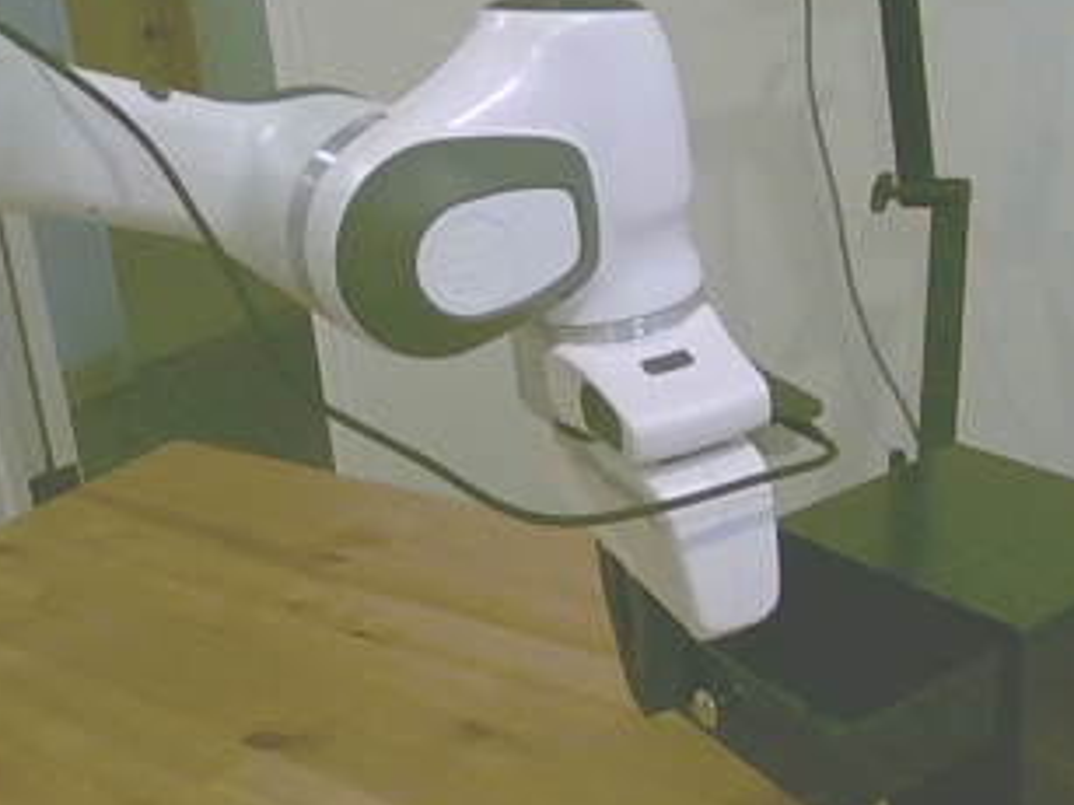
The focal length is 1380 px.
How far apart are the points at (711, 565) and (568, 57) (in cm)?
20.7
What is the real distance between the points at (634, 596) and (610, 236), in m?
0.19
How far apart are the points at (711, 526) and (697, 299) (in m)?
0.10
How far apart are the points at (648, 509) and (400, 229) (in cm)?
17.5
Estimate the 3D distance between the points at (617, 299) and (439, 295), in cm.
9.3
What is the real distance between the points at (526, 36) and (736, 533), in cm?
21.2
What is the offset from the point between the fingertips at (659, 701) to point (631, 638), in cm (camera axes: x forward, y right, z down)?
-1.8, -1.7, -3.6
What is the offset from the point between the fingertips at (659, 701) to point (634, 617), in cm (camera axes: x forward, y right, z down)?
-3.1, -1.7, -4.9
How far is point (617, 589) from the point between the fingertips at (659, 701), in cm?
6.5
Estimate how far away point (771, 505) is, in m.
0.55
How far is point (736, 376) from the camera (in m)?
0.56
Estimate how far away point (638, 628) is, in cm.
64.8
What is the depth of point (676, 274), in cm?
57.6
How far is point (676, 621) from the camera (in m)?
0.65
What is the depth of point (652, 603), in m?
0.64
